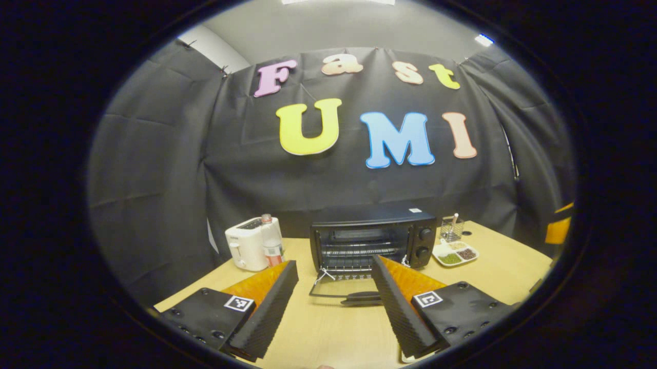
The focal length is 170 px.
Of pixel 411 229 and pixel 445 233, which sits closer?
pixel 411 229

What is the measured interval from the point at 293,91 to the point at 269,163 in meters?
0.534

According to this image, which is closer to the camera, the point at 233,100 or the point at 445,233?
the point at 445,233

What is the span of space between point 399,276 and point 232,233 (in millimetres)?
537

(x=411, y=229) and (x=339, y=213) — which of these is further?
(x=339, y=213)

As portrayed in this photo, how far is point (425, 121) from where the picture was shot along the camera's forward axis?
728mm

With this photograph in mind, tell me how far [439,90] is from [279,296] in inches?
50.77

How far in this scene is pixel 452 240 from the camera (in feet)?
1.675

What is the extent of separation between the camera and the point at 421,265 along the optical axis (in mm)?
400

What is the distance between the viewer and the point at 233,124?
85.2 cm

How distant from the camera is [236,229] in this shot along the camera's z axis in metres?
0.504

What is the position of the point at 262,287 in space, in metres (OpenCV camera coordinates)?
(-0.047, 0.080, 0.088)

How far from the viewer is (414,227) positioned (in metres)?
0.400

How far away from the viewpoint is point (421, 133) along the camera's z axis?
73.1 centimetres

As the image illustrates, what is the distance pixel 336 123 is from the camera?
0.781 m

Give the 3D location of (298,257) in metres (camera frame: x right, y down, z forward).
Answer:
(-0.124, 0.335, 0.625)

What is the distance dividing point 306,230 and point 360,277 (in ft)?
1.489

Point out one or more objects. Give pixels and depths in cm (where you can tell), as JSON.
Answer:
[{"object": "clear bottle", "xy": [272, 241]}, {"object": "black electric oven", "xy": [372, 241], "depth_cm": 59.0}, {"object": "light wooden table", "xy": [333, 333]}, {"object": "white toaster", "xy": [247, 250], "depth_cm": 46.4}]
